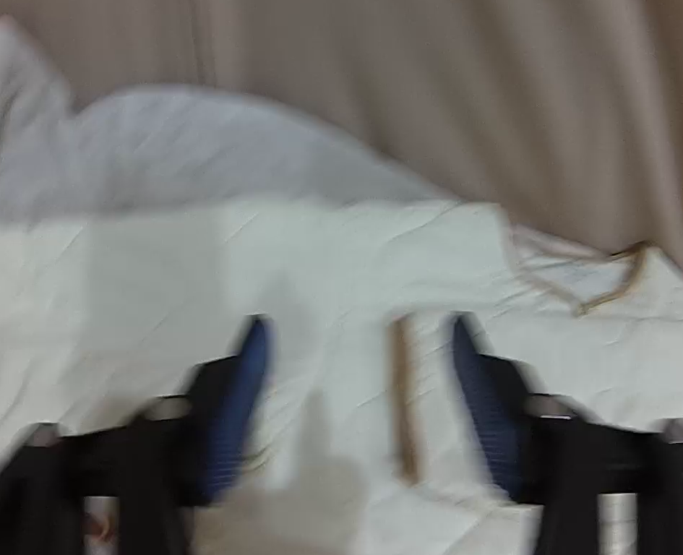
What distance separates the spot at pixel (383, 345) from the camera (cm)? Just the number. 32.8
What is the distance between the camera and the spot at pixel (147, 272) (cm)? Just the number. 32.5
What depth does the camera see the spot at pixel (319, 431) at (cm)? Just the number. 28.1
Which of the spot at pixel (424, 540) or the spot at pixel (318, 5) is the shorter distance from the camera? spot at pixel (424, 540)
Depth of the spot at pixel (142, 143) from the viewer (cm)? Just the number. 37.3
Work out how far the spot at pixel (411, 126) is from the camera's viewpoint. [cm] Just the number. 37.9
